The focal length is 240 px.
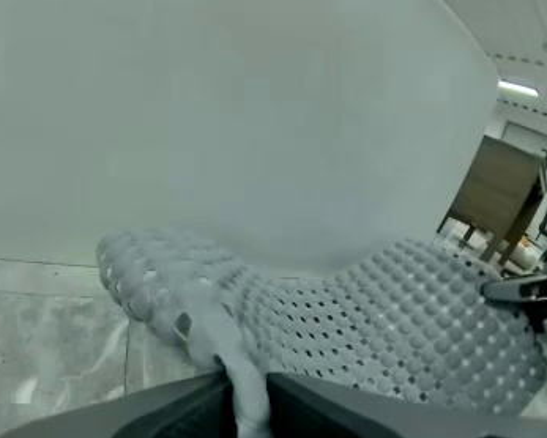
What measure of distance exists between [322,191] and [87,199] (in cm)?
34.7

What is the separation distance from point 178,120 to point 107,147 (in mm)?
93

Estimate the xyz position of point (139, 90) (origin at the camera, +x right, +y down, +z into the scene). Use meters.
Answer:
(-0.148, -0.153, 0.237)

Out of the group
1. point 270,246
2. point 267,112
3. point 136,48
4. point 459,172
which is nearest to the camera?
point 136,48

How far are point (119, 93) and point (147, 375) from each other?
0.317m

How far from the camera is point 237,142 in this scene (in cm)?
30.6

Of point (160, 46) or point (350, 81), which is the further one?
point (350, 81)

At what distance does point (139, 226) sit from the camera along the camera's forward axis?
11.94 inches

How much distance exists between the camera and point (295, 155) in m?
0.345

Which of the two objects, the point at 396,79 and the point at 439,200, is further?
the point at 439,200

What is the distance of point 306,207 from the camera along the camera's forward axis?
0.391m

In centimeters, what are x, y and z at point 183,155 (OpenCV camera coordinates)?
(-11.2, -8.3, 28.8)

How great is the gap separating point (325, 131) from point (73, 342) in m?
0.425

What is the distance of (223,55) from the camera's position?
0.828 feet

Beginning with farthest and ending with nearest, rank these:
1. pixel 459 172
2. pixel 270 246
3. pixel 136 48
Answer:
pixel 459 172
pixel 270 246
pixel 136 48

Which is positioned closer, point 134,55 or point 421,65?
point 134,55

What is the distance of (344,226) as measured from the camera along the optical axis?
444 millimetres

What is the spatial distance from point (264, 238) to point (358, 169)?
19.9cm

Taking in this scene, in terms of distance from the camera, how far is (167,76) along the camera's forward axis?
9.48 inches

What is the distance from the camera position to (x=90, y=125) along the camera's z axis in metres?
0.231

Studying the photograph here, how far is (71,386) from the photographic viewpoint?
0.481 ft

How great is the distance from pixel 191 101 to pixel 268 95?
0.095 m

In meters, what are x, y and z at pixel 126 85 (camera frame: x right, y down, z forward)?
(-0.161, -0.157, 0.229)
